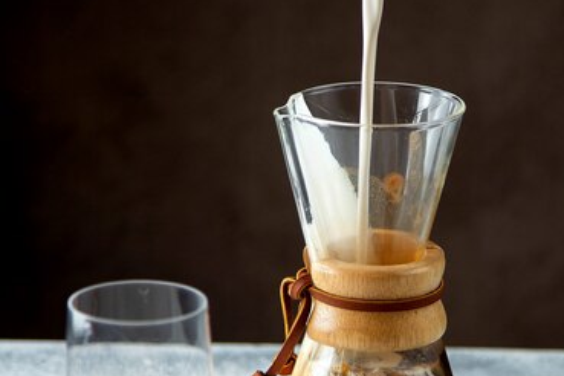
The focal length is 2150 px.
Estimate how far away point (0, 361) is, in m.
1.161
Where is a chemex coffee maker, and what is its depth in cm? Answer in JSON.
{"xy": [367, 330], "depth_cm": 95.6}
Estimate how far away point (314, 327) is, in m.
0.973
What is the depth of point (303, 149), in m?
0.971
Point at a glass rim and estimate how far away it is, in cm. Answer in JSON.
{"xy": [376, 126], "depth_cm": 95.9}
